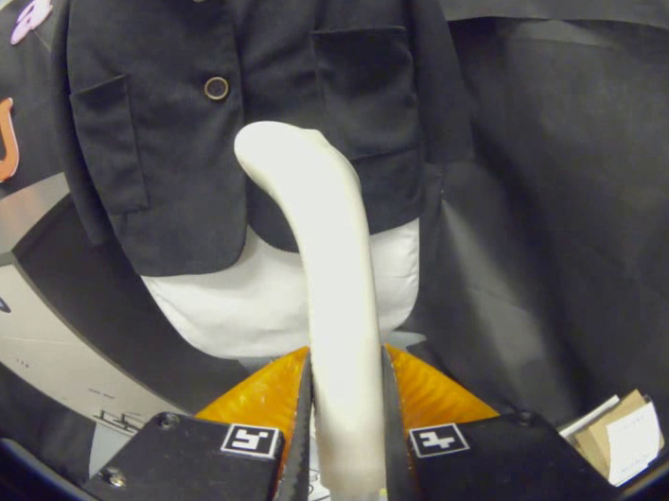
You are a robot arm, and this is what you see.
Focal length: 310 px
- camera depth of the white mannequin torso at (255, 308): 0.340 m.
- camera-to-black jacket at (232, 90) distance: 0.218 m.
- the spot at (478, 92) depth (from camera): 0.464 m.
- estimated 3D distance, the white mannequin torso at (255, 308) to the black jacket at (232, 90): 0.264 m.
